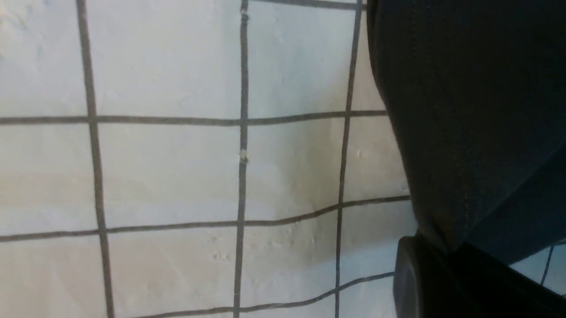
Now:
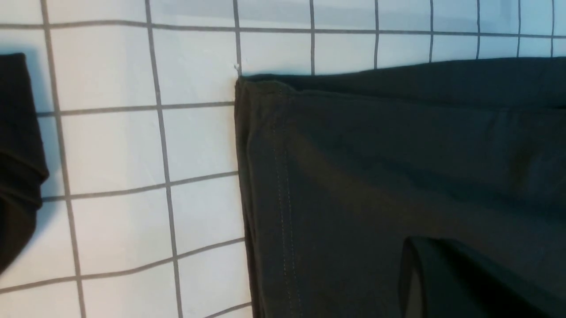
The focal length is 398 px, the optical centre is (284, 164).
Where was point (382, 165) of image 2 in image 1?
out of view
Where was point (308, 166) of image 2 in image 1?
out of view
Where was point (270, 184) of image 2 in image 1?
out of view
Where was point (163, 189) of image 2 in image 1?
out of view
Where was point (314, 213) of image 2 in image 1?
out of view
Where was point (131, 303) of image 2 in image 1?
out of view
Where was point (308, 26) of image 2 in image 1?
out of view
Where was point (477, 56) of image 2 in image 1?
out of view
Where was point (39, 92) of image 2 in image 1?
out of view
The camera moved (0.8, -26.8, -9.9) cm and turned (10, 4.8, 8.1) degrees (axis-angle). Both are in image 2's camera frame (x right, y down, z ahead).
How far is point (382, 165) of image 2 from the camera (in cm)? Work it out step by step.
In image 1: out of view, so can't triangulate
Estimated depth ≈ 25.6 cm
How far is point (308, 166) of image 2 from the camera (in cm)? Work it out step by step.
In image 1: out of view, so can't triangulate
Estimated depth ≈ 23.3 cm
